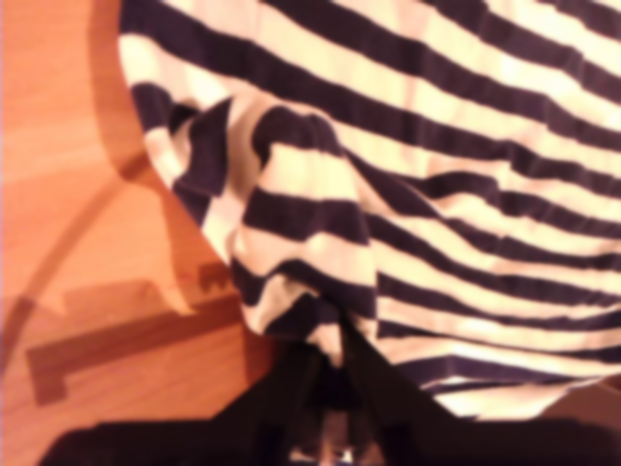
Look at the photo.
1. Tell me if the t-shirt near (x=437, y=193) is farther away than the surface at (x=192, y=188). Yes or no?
yes
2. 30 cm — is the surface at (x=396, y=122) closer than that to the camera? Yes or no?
yes
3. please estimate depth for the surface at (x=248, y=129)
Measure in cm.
About 11.8 cm from the camera.
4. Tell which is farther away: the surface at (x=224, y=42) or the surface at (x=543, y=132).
The surface at (x=543, y=132), by depth.
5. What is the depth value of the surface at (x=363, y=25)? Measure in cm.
Roughly 13.0 cm from the viewpoint.
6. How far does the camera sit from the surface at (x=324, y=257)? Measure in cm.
Its depth is about 12.2 cm.
